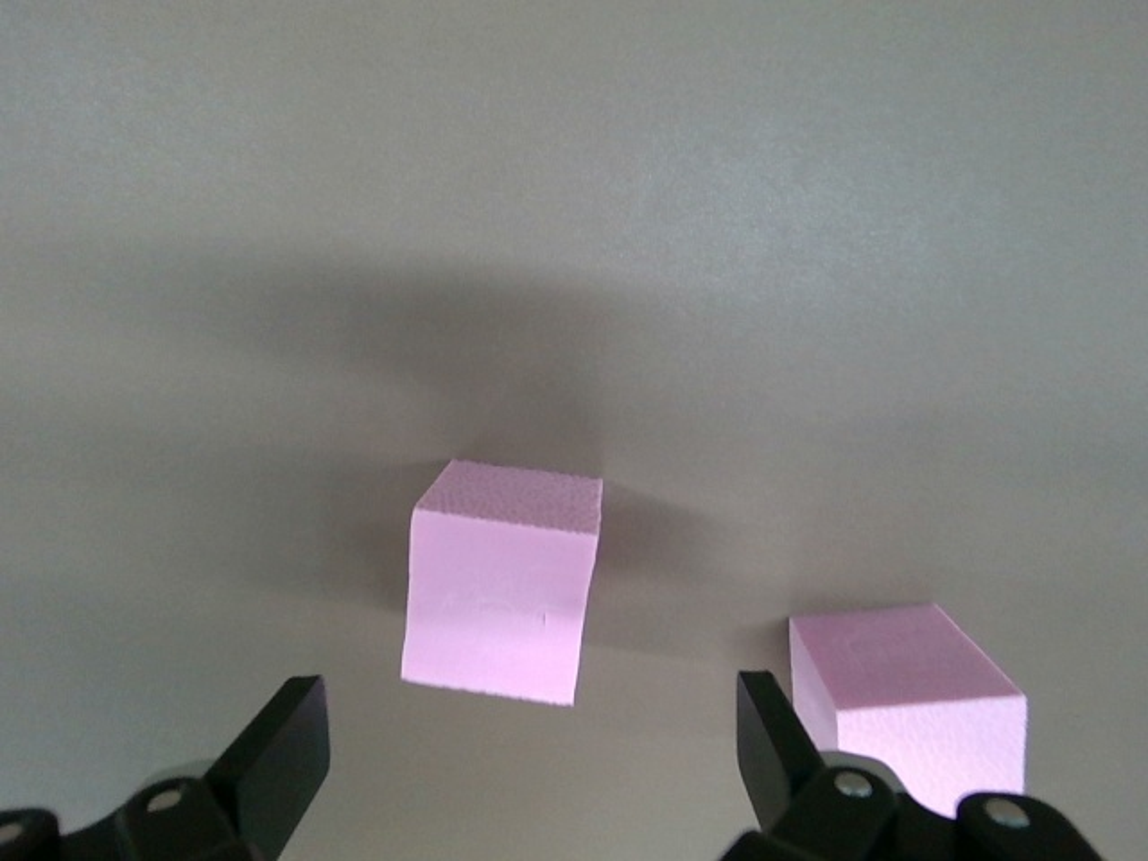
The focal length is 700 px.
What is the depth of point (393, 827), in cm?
31.4
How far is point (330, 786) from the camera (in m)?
0.309
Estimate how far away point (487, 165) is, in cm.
24.4
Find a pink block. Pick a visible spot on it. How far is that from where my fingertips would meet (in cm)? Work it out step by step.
Where the fingertips would meet: pixel (532, 686), depth ≈ 16.4 cm
Pink block: pixel (504, 539), depth ≈ 21.8 cm
Ahead = object depth - fingertip depth = 21.8 - 16.4 = 5.4 cm
Right of the fingertips ≈ -1.2 cm
Down from the fingertips ≈ -2.7 cm
Total distance = √(ahead² + right² + down²) = √(5.4² + (-1.2)² + (-2.7)²) = 6.2 cm
